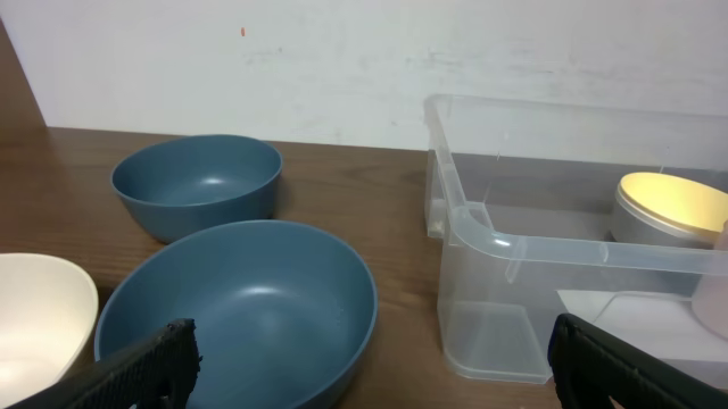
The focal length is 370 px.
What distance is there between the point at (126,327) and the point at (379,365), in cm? 17.0 centimeters
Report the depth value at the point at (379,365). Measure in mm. 275 millimeters
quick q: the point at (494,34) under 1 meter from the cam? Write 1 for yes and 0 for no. 1
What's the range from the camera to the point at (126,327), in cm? 22.4 centimeters
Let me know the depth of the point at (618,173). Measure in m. 0.433 meters
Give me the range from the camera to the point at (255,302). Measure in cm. 31.2 centimeters
